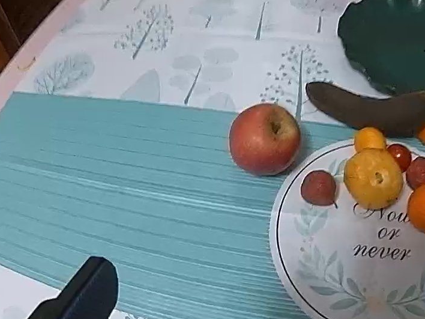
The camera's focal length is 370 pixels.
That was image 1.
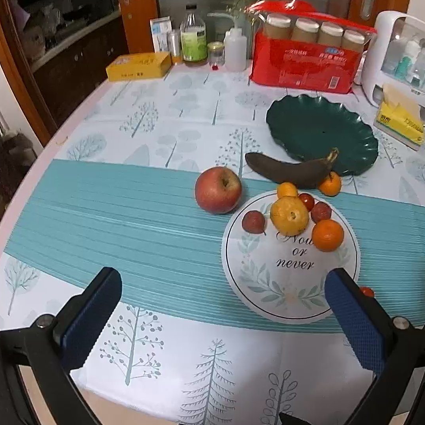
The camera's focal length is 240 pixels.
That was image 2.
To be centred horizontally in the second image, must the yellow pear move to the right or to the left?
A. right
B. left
B. left
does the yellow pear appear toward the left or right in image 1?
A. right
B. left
A. right
